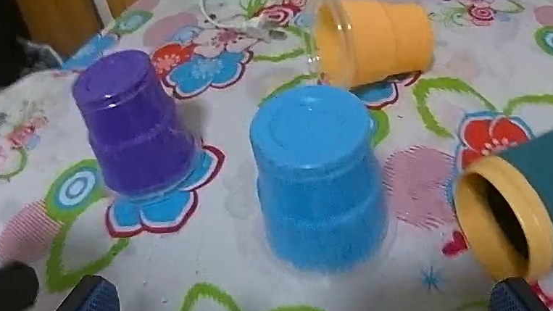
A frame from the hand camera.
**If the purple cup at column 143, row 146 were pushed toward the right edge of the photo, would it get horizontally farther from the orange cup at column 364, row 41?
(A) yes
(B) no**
(B)

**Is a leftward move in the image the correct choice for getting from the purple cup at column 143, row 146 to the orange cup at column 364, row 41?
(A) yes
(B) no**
(B)

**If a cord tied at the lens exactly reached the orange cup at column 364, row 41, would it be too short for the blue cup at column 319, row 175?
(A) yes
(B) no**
(B)

